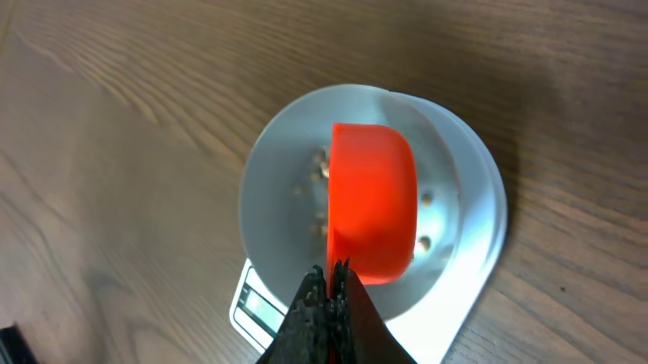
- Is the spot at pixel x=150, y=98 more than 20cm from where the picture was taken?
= Yep
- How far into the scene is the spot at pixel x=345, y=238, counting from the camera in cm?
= 10.5
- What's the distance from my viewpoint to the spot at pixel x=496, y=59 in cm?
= 20.8
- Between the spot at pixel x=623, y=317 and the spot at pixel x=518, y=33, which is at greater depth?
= spot at pixel x=518, y=33
